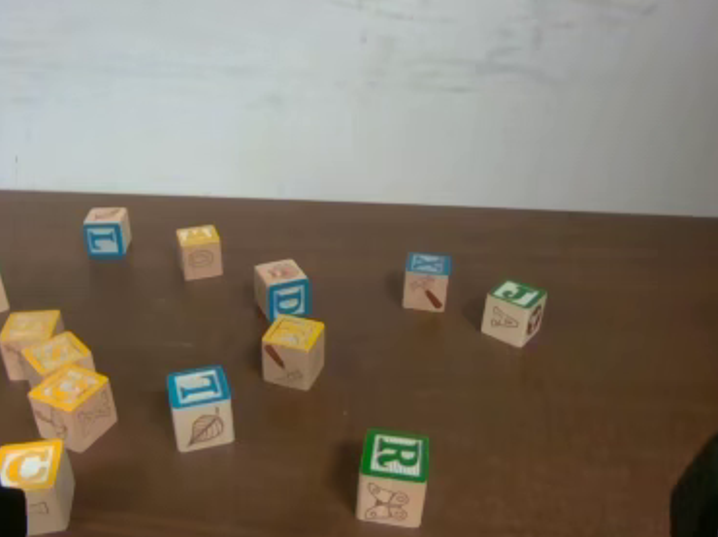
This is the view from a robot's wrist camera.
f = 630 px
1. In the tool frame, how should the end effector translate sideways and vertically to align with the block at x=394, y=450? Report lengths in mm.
It's 36 millimetres right and 127 millimetres down in the gripper's frame.
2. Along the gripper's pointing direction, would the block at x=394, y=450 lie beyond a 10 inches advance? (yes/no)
No.
